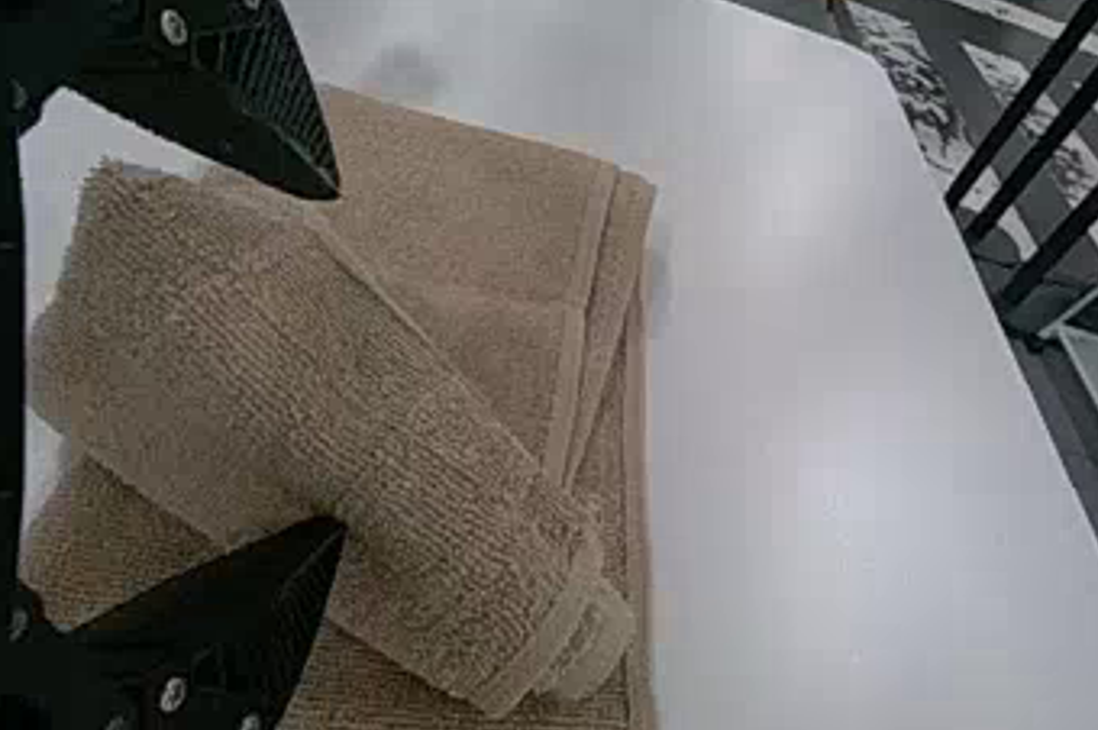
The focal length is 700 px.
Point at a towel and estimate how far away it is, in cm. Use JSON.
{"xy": [221, 308], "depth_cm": 16.5}
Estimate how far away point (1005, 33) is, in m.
4.439
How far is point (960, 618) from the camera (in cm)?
25.9
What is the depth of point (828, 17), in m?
3.571
